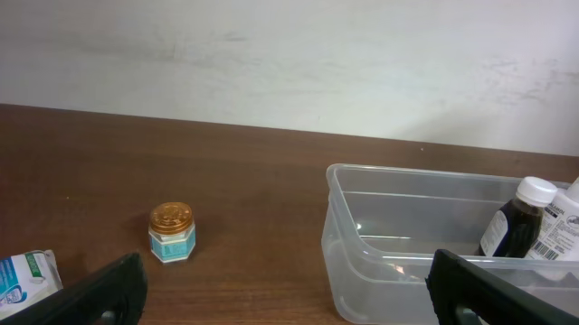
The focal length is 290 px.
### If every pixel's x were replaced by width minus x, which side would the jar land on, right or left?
right

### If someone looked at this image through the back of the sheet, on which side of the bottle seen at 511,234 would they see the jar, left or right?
right

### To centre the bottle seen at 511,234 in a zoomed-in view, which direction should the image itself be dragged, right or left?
left

